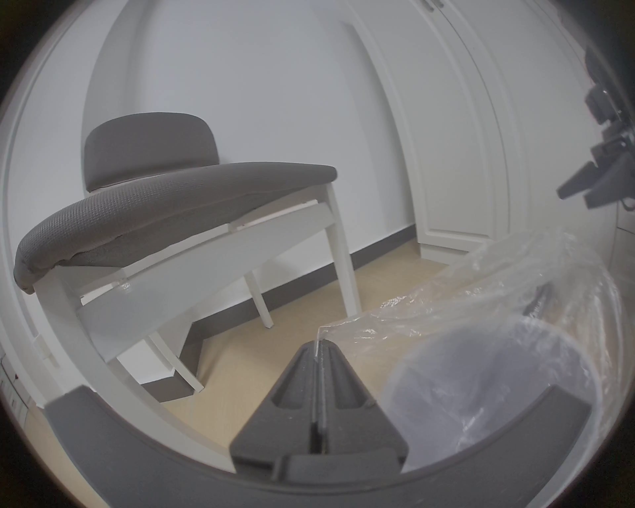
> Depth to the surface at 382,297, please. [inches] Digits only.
23.8
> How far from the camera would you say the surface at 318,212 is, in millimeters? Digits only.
255
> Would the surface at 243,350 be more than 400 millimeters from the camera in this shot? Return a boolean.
true
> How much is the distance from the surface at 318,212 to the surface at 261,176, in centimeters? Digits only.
12.6
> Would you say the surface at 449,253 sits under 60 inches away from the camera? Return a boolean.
true
